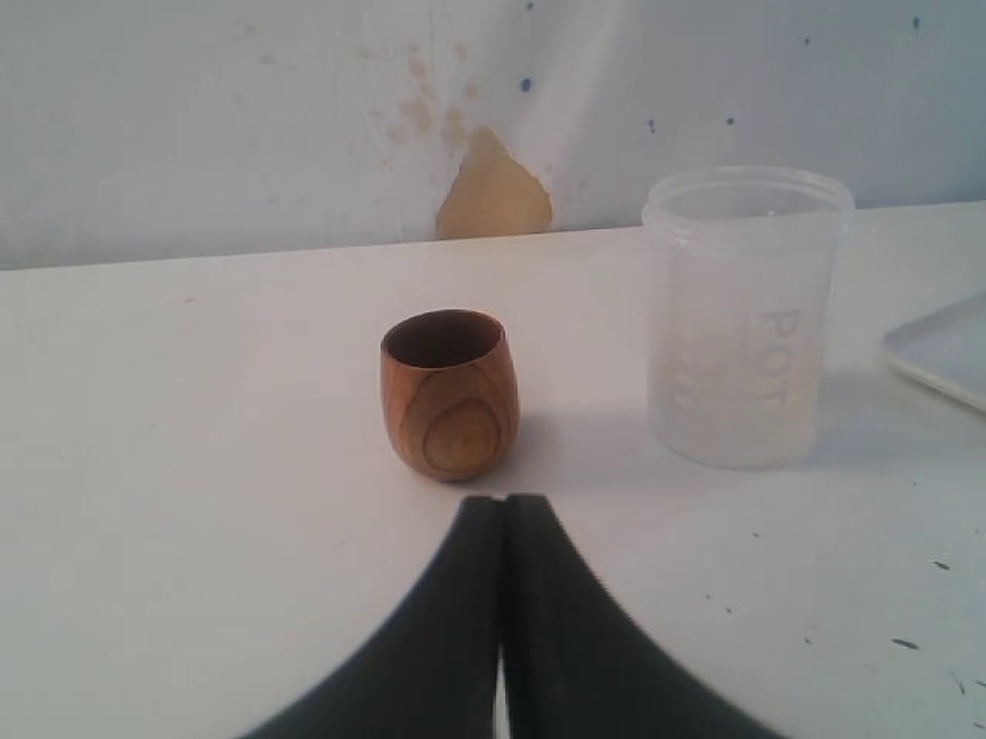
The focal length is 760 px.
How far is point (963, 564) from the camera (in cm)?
33.7
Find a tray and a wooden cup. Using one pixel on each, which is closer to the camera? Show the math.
Tray: at (943, 351), depth ~ 47.3 cm
Wooden cup: at (449, 393), depth ~ 37.2 cm
Depths: 37.2 < 47.3
Closer: wooden cup
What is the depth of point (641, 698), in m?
0.066
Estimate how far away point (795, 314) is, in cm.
36.0
